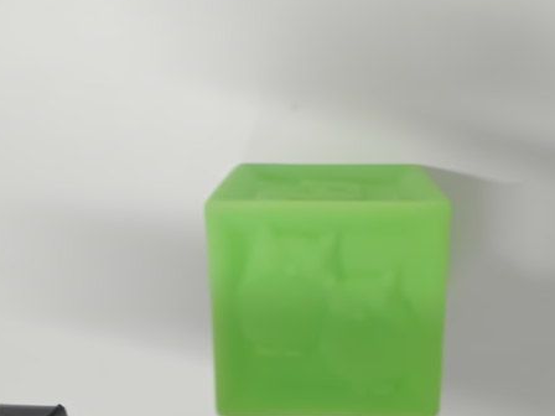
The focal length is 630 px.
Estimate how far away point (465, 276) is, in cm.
19.4
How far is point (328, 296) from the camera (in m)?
0.140
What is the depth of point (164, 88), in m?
0.179
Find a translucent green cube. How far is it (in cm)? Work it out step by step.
Location: (328, 255)
Edge pixels: (212, 290), (445, 290)
Span in the image = 445 − 212 = 233 px
True span ≈ 5.2 cm
Distance from the camera = focal length × true span / span in the image = 630 × 5.2 / 233 = 14.1 cm
